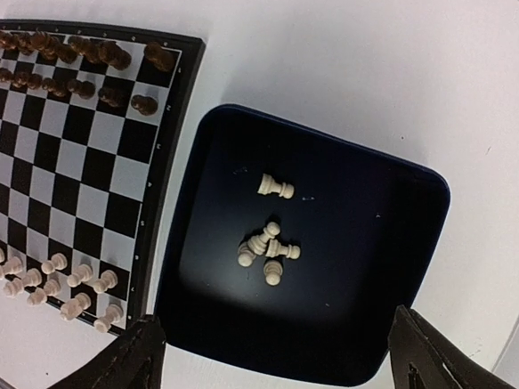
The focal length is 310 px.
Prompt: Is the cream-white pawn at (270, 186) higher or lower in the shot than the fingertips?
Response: Higher

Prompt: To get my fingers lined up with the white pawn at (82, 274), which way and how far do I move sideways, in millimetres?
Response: 173 millimetres to the left

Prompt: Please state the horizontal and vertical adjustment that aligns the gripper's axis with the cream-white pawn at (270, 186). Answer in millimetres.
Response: 4 millimetres to the left, then 23 millimetres down

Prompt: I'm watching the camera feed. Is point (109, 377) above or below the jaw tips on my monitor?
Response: Below

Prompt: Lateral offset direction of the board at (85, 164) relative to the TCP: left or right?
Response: Left

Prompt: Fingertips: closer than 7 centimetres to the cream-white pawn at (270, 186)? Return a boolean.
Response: False

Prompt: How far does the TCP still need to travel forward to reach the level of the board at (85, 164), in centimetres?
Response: 15.3 centimetres

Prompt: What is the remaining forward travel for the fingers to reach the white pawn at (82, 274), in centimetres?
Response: 10.5 centimetres

